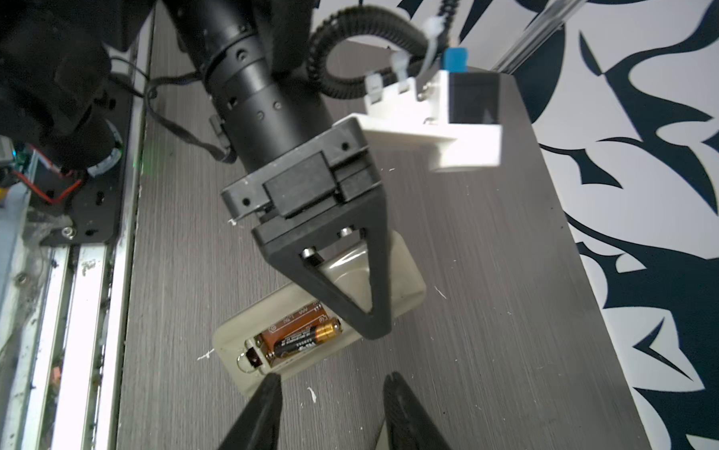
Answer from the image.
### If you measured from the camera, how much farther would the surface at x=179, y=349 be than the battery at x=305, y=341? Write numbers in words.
ten centimetres

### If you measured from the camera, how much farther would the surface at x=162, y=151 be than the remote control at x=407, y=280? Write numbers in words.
fifteen centimetres

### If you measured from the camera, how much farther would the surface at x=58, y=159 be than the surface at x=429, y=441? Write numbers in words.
sixteen centimetres

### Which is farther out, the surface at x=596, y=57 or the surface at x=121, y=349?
the surface at x=596, y=57

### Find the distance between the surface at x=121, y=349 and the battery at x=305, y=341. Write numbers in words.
twenty-two centimetres

